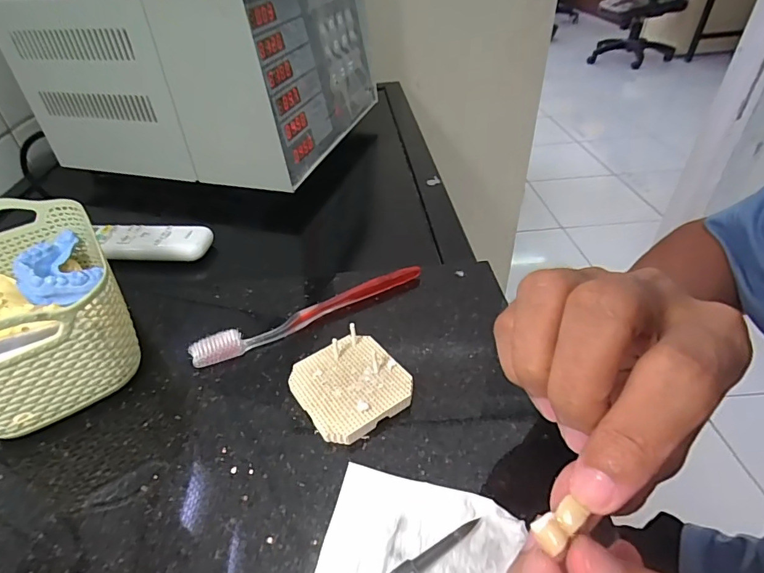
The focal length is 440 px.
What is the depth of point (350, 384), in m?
0.275
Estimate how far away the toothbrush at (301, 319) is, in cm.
33.7
